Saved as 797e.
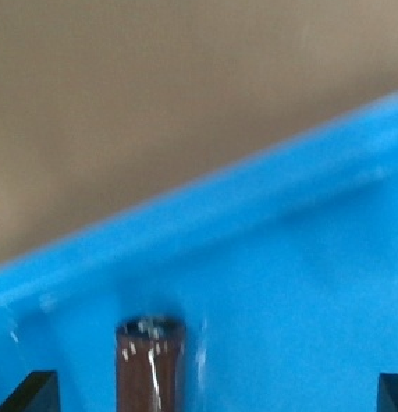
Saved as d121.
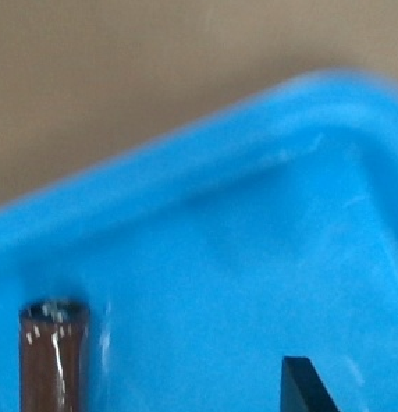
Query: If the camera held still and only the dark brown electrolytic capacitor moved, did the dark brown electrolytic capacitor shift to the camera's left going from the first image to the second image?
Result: yes
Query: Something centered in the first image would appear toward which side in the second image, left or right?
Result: left
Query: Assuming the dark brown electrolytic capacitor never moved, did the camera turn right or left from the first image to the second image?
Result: right
